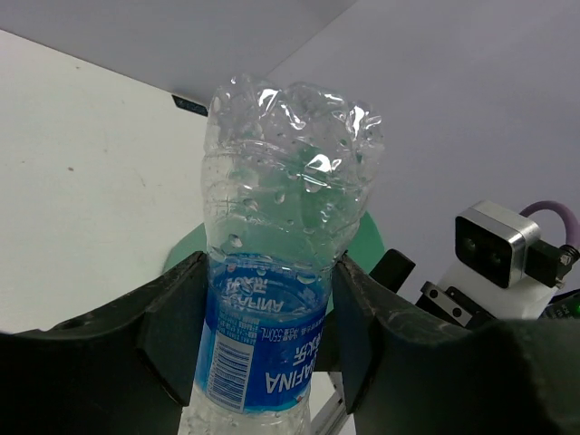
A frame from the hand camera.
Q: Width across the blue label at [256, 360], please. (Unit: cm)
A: Roughly 4.3 cm.
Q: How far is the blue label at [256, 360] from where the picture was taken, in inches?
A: Roughly 4.9 in.
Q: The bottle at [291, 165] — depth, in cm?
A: Roughly 12.7 cm.
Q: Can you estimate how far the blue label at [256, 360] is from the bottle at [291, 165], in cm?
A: Roughly 6.9 cm.
